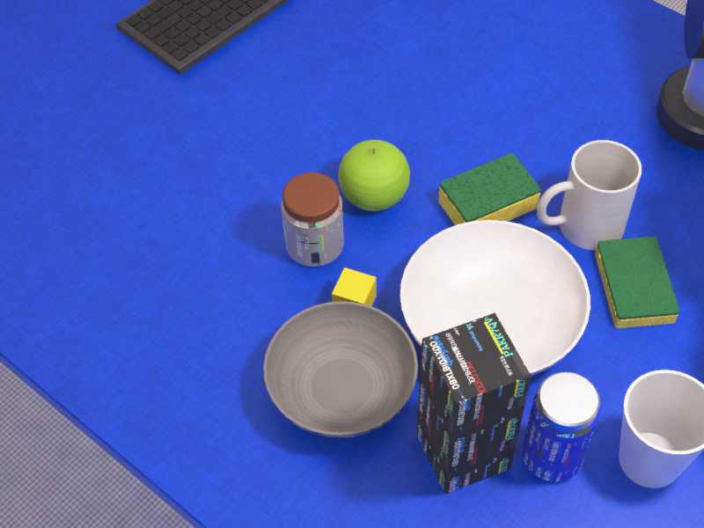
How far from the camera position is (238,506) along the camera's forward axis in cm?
107.6

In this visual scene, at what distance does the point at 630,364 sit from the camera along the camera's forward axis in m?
1.16

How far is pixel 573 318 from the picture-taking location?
1162mm

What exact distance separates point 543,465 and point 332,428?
0.701ft

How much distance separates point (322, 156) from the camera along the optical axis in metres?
1.34

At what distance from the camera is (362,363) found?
1.16 m

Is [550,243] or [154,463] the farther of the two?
[550,243]

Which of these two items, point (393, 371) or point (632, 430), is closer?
point (632, 430)

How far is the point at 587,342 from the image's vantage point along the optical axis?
3.860 ft

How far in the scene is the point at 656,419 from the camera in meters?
1.09

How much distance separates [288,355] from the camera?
1152mm

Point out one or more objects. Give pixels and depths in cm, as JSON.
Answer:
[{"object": "cube", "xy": [355, 288], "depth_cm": 117.9}, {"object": "bowl", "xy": [501, 284], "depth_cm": 121.7}]

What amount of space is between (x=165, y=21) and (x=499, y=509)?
0.79 metres

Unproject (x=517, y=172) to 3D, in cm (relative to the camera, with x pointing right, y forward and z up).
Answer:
(19.2, 127.1, 10.7)

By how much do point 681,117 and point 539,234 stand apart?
268 millimetres

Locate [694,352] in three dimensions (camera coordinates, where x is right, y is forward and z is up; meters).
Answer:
(0.366, 1.166, -0.094)

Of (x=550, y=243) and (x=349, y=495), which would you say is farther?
(x=550, y=243)

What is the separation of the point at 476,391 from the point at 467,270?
307mm
